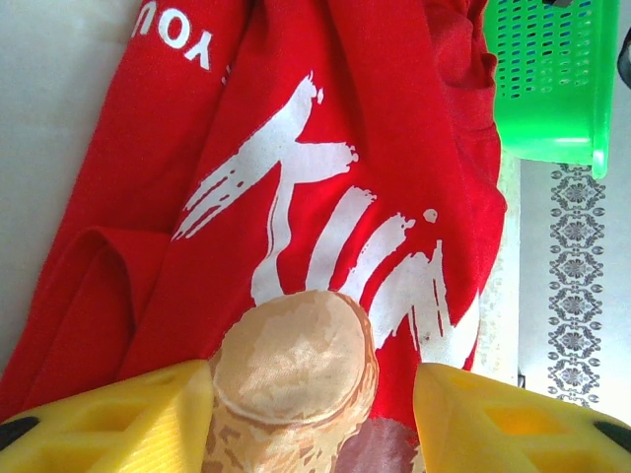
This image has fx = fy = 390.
**Question:** how far sideways is the t-shirt at column 296, row 148 from the tool tip
**Answer:** 5 millimetres to the left

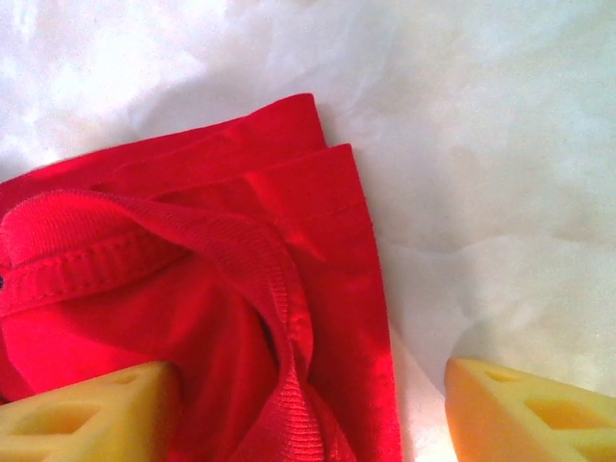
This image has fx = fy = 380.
**Question:** how far sideways is the twisted collar at column 279, row 289 from the tool tip
**Answer:** 7 millimetres to the left

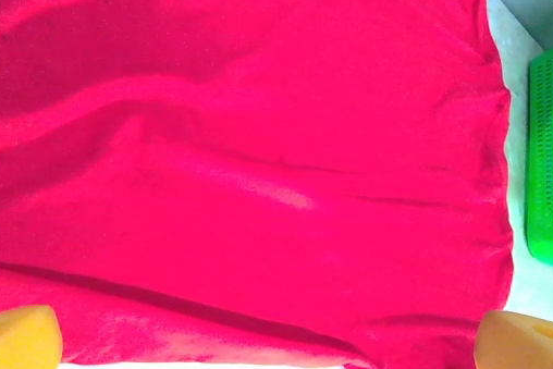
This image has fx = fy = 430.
**Question:** how far sideways is the shirt at column 217, row 127 from the tool tip
A. 34 millimetres to the left
B. 34 millimetres to the right
**Answer:** A

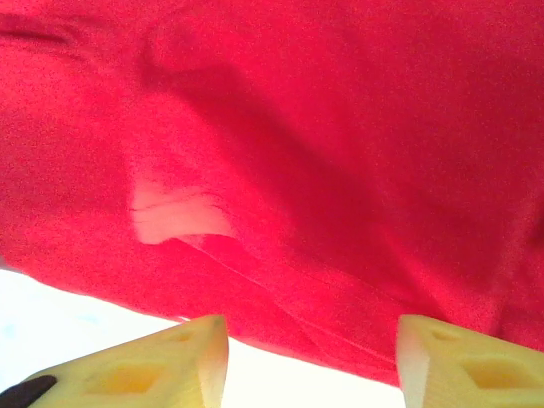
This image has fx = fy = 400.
**Question:** how far sideways is the small white tag at column 175, row 214 from the tool tip
A. 60 millimetres to the left
B. 60 millimetres to the right
**Answer:** A

